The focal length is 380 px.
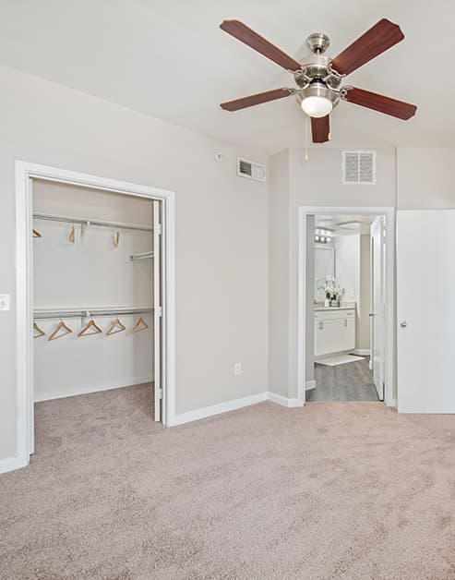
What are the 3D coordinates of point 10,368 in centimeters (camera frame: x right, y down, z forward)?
(-148, 54, 257)

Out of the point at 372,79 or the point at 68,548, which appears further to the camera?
the point at 372,79

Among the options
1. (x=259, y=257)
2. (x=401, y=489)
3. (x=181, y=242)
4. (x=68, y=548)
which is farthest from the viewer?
(x=259, y=257)

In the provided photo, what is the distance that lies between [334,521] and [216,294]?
2193 mm

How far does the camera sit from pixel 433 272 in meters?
3.77

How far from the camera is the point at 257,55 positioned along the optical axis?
2299 mm

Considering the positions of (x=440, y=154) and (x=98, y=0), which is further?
(x=440, y=154)

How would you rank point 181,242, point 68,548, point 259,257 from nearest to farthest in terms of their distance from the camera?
point 68,548
point 181,242
point 259,257

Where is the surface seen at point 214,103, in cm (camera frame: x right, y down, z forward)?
(-10, -146, 295)

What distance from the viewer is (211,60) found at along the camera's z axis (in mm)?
2363

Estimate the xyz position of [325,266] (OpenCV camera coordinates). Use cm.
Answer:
(199, -48, 764)

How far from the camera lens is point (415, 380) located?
12.4 feet

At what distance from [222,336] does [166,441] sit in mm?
1132

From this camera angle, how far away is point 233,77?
8.36 ft

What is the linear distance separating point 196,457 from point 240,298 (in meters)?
1.66

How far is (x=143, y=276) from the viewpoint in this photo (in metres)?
4.97

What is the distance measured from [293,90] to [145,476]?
2.56 meters

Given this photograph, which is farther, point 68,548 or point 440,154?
point 440,154

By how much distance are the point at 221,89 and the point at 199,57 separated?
0.40 meters

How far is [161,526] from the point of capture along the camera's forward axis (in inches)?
78.3

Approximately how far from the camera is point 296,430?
3.30 meters

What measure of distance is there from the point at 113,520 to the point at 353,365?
487 centimetres

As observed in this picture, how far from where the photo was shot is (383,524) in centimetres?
199
